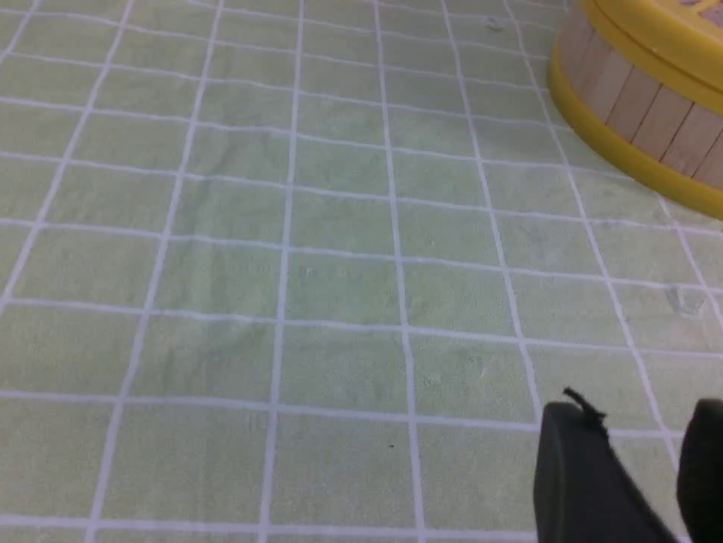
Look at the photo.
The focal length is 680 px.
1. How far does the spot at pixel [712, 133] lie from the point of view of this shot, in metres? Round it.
~0.33 m.
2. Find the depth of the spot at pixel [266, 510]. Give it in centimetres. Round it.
~20 cm.
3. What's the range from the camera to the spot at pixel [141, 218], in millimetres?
~275 mm.
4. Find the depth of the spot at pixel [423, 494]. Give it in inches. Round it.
~8 in.
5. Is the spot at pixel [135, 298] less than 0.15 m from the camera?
No.
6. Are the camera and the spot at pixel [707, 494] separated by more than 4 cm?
Yes.
